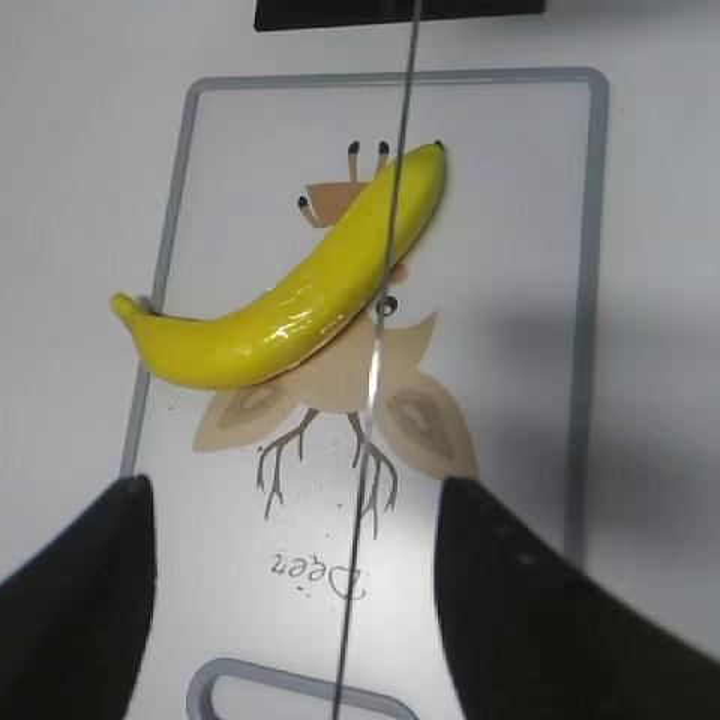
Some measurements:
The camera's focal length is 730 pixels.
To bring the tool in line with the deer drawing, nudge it right.
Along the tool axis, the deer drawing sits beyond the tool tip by 207mm.
